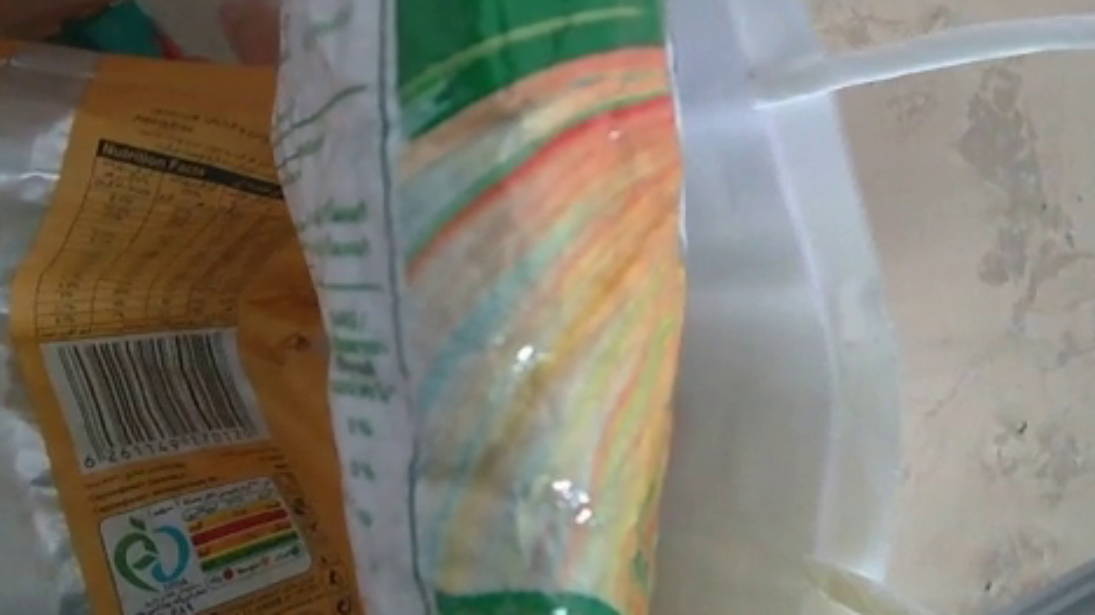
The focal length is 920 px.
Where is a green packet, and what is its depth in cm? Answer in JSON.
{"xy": [499, 321], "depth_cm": 5.8}
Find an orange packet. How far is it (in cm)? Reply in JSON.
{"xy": [8, 438], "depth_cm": 16.9}
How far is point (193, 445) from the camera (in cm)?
19.0
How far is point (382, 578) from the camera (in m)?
0.064
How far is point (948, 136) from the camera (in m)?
0.579
